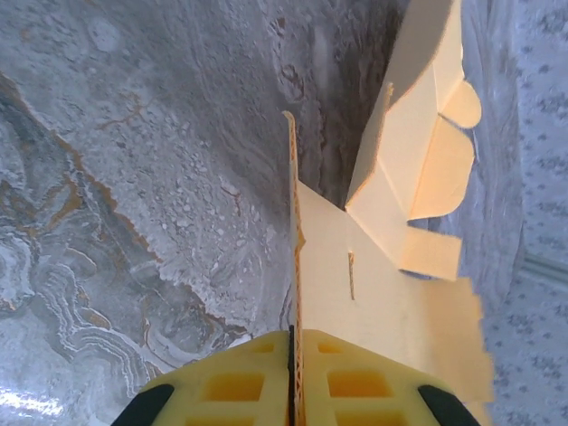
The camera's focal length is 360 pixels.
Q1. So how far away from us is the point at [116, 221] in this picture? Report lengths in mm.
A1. 149

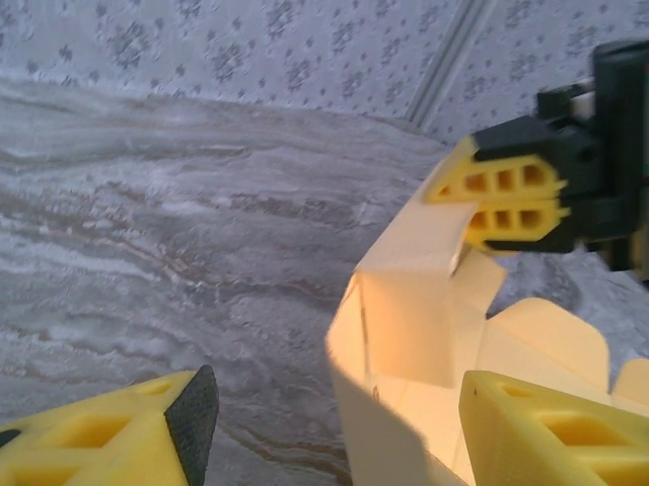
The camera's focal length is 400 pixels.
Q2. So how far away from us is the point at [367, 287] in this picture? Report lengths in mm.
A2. 156

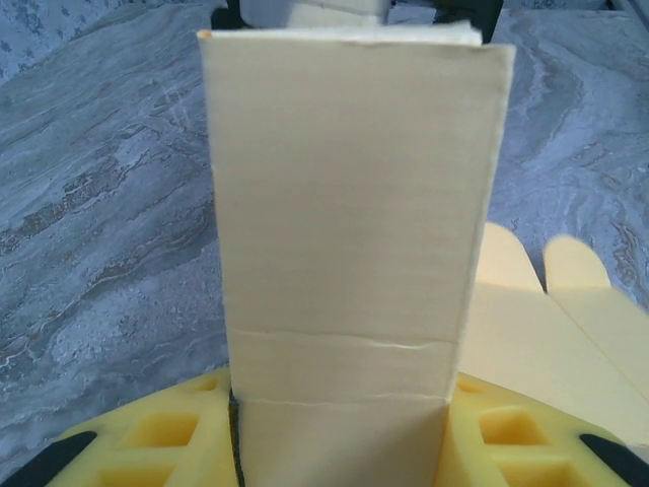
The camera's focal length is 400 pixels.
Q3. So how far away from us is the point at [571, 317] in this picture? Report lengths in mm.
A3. 206

